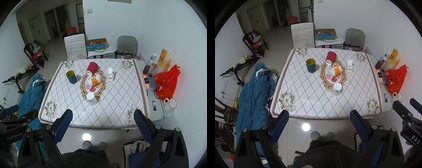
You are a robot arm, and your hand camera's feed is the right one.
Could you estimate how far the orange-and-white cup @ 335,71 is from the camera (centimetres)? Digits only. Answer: 57
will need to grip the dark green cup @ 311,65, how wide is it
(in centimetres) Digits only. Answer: 7
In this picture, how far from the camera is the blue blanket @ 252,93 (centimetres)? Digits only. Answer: 87
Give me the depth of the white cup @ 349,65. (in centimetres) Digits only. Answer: 61
